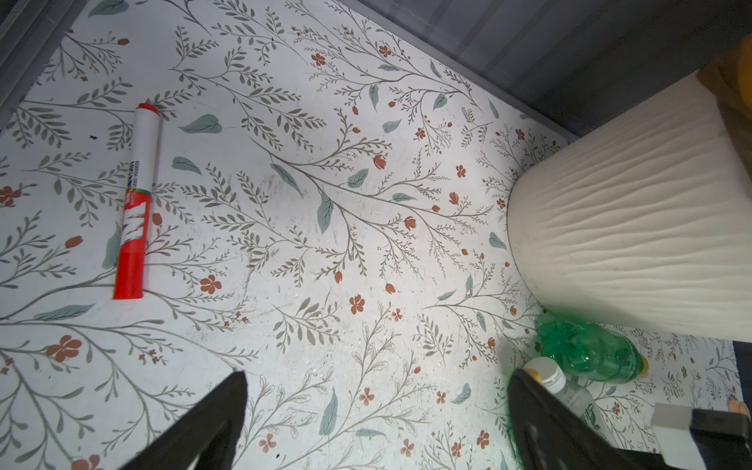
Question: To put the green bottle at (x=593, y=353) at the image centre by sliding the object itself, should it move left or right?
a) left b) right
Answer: a

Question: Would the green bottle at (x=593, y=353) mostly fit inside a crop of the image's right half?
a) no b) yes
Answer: b

